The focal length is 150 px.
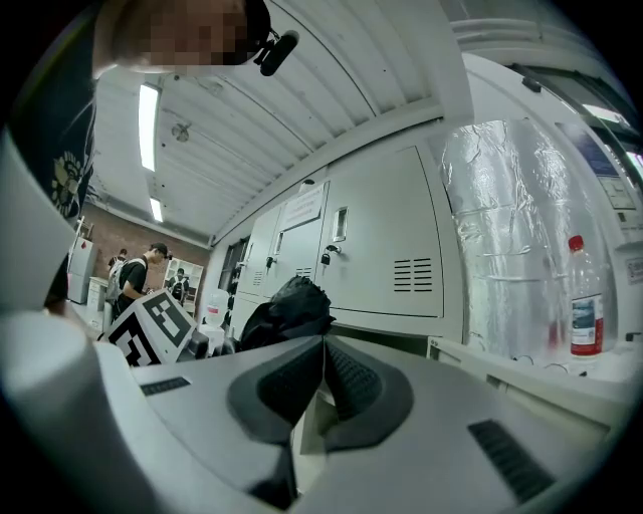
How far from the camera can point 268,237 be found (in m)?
0.664

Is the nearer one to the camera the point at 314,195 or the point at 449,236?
the point at 449,236

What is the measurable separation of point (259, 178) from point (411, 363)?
2.305 metres

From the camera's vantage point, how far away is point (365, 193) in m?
0.376

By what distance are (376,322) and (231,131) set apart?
6.553 ft

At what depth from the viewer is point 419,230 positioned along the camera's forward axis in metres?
0.260

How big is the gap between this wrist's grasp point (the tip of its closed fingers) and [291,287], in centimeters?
6.9

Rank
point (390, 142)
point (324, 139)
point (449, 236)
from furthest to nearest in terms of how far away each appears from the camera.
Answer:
point (324, 139)
point (390, 142)
point (449, 236)

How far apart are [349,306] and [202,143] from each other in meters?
2.242

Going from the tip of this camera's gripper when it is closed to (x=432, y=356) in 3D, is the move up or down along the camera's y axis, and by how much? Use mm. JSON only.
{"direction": "down", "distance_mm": 98}

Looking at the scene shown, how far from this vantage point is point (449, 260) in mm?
212

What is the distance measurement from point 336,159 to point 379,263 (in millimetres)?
1373

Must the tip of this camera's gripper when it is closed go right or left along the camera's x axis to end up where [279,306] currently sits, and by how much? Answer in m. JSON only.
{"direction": "left", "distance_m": 0.037}

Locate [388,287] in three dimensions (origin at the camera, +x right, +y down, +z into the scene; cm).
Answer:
(12.2, 5.2, 27.0)

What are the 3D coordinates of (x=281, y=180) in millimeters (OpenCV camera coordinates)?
(-518, -996, 1735)

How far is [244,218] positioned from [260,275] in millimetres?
2313

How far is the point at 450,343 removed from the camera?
15.1cm

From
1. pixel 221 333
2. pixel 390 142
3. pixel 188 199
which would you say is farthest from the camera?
pixel 188 199

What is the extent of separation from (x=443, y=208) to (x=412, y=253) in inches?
4.35

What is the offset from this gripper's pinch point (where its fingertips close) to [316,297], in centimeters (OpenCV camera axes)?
(0.0, -1.0, 6.2)

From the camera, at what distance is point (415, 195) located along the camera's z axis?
0.929 feet

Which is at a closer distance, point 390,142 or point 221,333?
point 390,142

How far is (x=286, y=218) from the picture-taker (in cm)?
60.7

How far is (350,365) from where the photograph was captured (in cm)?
7.3

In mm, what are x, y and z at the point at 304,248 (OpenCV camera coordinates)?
(-57, -35, 467)

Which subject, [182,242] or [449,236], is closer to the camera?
[449,236]

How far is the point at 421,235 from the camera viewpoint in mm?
256
